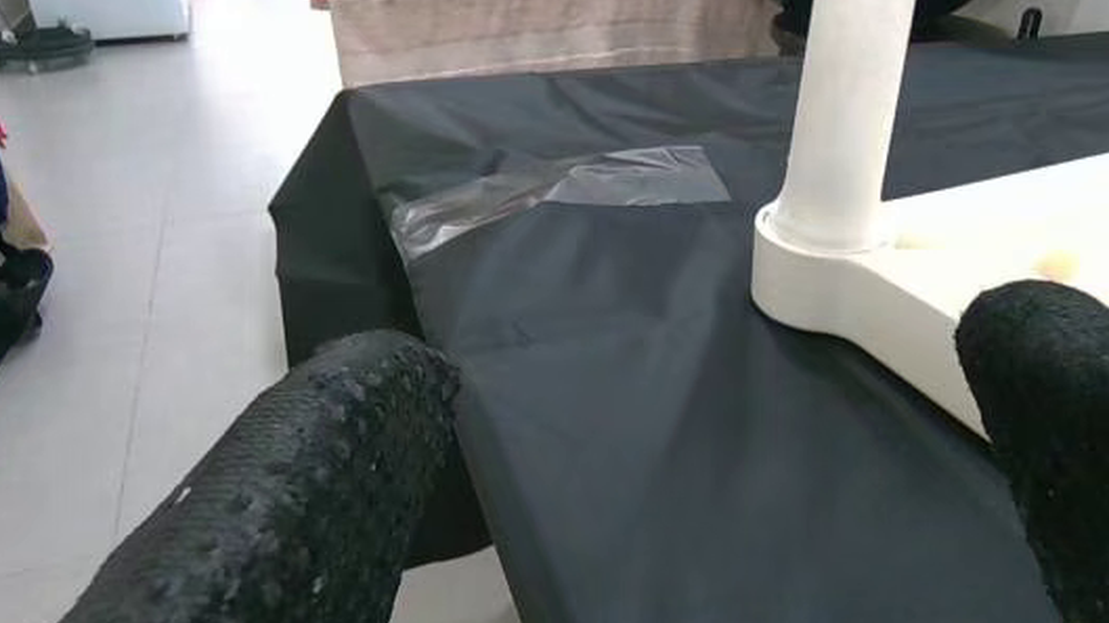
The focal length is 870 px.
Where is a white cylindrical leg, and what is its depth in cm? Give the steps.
Position in the image: (827, 208)
Endpoints: (813, 4), (911, 19)
Apparent size = √((911 - 813)² + (19 - 4)²) = 99 px
True size ≈ 3.4 cm
Distance from the camera = focal length · true size / apparent size = 870 · 3.4 / 99 = 29.9 cm
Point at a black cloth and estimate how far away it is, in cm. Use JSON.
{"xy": [772, 565], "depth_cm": 23.4}
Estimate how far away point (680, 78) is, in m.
0.637
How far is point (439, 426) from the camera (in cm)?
9.8
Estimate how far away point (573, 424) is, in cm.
28.3
